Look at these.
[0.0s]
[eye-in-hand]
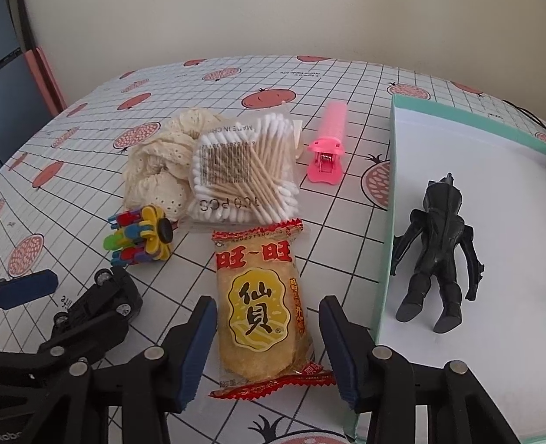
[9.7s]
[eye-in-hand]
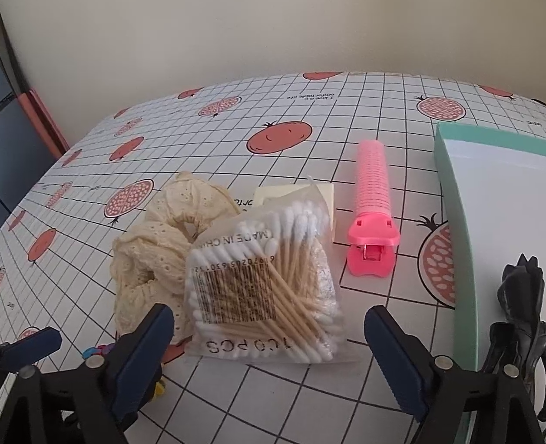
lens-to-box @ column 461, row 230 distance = 0.114 m
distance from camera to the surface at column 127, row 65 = 0.579 m
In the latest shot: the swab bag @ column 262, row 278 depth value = 0.105 m
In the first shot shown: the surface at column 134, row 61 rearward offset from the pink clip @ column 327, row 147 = 0.484 m
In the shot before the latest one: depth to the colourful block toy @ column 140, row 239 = 0.147 m
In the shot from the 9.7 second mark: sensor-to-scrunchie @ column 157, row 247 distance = 0.130 m
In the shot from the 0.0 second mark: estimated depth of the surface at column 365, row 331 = 0.085 m
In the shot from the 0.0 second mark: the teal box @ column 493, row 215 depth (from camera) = 0.155 m
